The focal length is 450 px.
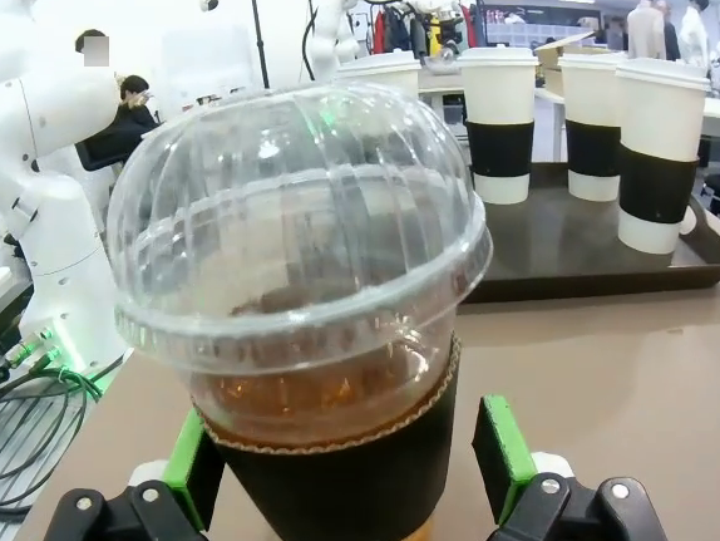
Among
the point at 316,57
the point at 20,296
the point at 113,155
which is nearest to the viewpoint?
the point at 20,296

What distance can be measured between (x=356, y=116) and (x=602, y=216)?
1.465 ft

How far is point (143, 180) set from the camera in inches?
3.25

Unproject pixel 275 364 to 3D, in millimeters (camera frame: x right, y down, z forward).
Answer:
(-15, 16, 76)

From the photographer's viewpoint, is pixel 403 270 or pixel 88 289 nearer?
pixel 403 270

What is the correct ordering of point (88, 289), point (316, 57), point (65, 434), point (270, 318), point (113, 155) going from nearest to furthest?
point (270, 318) < point (65, 434) < point (88, 289) < point (316, 57) < point (113, 155)

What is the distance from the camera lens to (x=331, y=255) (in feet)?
0.26

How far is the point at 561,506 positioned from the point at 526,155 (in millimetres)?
446

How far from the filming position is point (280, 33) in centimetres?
218.4

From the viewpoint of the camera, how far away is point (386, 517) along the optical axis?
0.12 m

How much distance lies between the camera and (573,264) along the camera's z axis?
36.3cm

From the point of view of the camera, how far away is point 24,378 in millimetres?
467

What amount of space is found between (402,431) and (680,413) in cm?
20.9

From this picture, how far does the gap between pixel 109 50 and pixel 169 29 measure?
72.5 cm

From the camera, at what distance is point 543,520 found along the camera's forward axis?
3.10 inches

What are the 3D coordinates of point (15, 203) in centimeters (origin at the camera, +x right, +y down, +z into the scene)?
(-39.3, -7.8, 41.3)

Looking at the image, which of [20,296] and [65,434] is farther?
[20,296]

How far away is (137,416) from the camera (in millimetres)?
261

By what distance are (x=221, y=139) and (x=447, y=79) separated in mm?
2197

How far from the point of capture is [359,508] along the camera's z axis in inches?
4.24

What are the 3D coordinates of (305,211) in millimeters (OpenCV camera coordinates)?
(-9, -10, 77)

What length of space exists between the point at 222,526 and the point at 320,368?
0.16 meters

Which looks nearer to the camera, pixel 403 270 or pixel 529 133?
pixel 403 270
